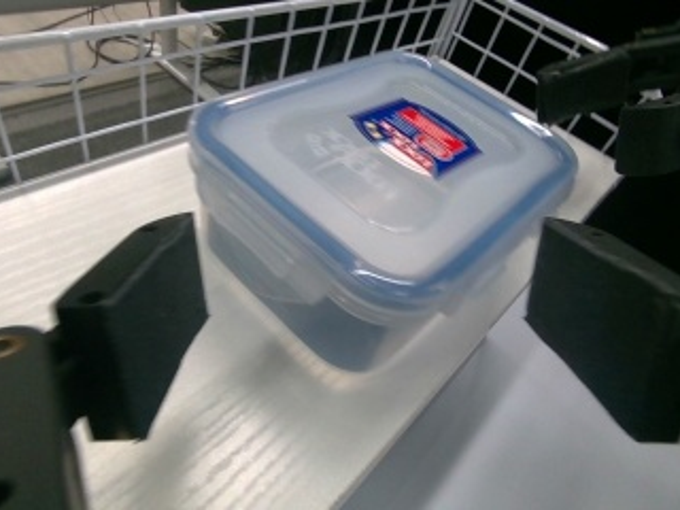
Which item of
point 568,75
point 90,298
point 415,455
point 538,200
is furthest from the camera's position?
point 415,455

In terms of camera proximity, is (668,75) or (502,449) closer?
(668,75)

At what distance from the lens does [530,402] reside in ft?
1.32

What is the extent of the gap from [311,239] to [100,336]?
67 millimetres

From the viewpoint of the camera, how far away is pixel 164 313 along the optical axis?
0.290ft

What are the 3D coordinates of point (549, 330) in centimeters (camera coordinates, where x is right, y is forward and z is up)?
(4.8, 10.6, -1.7)

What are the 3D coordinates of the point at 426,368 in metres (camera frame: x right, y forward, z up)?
(0.031, 0.167, -0.041)

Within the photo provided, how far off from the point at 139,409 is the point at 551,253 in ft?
0.29

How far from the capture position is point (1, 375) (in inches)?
2.45

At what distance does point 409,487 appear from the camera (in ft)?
1.07

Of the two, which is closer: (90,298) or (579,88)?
(90,298)

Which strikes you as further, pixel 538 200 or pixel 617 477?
pixel 617 477

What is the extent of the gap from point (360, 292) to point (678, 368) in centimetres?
6.9

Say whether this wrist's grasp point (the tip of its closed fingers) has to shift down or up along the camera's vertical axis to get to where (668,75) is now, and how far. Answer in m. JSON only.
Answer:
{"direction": "up", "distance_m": 0.078}

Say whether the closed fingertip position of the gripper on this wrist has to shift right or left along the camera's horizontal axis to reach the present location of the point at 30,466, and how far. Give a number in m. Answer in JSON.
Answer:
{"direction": "left", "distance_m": 0.043}

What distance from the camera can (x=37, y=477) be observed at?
49mm

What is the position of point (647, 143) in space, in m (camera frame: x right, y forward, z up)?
(0.101, 0.152, 0.037)

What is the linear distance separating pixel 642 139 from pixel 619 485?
1.117 feet

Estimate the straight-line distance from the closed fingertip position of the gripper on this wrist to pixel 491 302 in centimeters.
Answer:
10.1

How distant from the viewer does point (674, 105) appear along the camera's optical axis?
145mm

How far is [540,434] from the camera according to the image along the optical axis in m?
0.39

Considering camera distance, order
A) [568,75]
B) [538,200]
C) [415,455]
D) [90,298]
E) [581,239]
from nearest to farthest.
[90,298]
[581,239]
[538,200]
[568,75]
[415,455]

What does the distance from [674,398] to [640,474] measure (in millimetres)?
395

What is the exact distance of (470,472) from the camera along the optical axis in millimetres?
346

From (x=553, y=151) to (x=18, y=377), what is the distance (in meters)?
0.19

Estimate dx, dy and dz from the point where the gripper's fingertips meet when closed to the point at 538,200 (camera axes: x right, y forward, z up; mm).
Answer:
(60, 49, 21)

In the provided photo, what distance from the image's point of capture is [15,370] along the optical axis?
6.3cm
